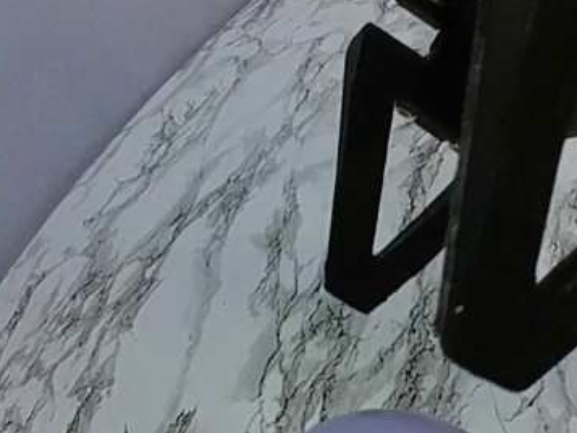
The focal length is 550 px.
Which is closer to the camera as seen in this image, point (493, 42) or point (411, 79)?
point (493, 42)

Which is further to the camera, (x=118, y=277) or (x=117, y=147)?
(x=117, y=147)

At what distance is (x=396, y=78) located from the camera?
14.8 centimetres

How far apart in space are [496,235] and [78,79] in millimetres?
589

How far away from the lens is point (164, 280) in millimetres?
418

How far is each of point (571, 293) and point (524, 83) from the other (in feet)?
0.098

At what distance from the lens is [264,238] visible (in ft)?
1.316

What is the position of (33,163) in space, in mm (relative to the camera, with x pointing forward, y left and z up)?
(551, 277, 62)

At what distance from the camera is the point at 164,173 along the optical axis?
512 millimetres

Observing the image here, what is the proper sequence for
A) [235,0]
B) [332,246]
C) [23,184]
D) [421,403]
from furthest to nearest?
1. [235,0]
2. [23,184]
3. [421,403]
4. [332,246]

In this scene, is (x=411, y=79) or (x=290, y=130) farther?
(x=290, y=130)

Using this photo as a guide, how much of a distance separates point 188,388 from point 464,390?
17.8cm

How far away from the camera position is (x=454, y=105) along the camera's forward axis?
5.95 inches

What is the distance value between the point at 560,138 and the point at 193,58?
2.098ft

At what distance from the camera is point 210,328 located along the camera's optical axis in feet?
1.208

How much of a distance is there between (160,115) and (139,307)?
25.6cm

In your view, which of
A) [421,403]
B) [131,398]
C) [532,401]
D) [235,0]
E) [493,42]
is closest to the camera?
[493,42]

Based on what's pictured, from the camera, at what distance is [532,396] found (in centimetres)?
25.0

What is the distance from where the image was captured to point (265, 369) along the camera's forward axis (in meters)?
0.329

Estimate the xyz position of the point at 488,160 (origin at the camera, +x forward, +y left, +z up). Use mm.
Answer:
(64, -24, 7)

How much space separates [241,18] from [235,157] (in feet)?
0.935

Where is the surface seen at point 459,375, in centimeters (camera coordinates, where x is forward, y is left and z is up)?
(27.5, -9.2, -8.6)

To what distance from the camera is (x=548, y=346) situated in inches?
2.70
